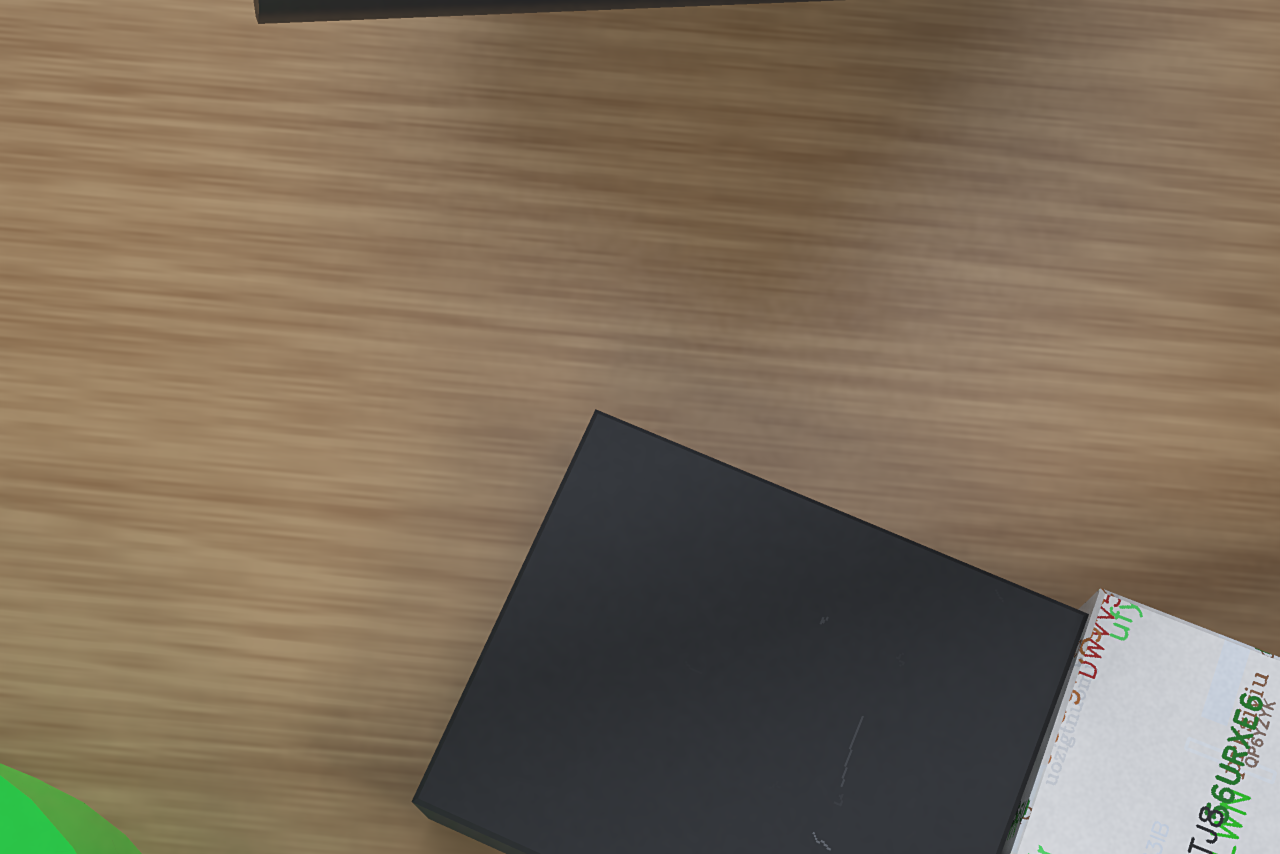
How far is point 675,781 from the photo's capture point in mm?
274

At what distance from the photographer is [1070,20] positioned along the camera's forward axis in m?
0.342

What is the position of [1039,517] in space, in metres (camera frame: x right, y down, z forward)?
(0.068, 0.015, 0.313)

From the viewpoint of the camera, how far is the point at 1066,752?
273mm

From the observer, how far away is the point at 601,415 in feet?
0.958

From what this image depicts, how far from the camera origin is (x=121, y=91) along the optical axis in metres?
0.338

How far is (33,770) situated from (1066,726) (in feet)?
0.539

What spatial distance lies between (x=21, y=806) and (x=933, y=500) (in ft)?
0.502

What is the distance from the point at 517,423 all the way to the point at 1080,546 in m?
0.098

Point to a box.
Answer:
[743, 676]

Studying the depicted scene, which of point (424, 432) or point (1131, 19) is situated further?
point (1131, 19)

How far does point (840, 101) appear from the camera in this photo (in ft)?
1.106

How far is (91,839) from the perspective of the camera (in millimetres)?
266

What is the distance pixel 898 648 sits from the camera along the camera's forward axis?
280 mm

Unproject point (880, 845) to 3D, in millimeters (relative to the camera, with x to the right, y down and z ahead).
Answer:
(35, 61, 271)

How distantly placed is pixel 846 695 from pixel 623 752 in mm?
35

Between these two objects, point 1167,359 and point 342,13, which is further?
point 1167,359

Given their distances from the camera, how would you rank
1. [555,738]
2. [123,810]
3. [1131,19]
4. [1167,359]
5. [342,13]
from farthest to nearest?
1. [1131,19]
2. [1167,359]
3. [123,810]
4. [555,738]
5. [342,13]
